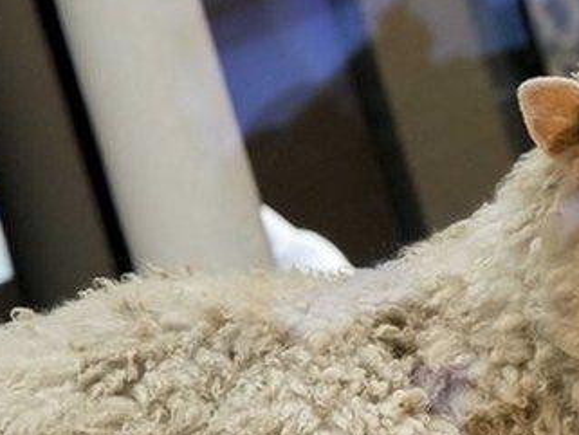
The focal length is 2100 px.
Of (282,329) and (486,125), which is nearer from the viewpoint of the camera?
(282,329)

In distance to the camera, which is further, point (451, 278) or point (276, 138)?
point (276, 138)

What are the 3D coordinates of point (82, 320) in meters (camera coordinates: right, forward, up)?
(-0.15, 1.60, -0.08)

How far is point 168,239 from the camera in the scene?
6.32ft

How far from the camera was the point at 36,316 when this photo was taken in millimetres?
1646

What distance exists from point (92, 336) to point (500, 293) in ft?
0.99

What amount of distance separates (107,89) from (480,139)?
40 centimetres

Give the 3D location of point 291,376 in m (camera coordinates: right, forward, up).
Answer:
(0.00, 1.54, -0.12)

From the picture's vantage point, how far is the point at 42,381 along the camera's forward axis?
1.54m

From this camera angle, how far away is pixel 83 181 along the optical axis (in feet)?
6.30

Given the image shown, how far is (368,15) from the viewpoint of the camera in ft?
7.18

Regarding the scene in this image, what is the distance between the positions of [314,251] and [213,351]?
0.44 metres

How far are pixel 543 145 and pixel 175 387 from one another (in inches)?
12.8

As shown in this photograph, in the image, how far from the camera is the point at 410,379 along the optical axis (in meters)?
1.54

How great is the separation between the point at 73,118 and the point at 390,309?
1.48 feet

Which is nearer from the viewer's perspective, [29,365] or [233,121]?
[29,365]

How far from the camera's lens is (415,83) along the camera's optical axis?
84.5 inches

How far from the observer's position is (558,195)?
5.15 feet

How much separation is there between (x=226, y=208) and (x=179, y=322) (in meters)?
0.42

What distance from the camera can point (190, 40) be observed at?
2040mm

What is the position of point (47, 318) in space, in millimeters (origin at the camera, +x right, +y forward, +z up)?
(-182, 1628, -77)
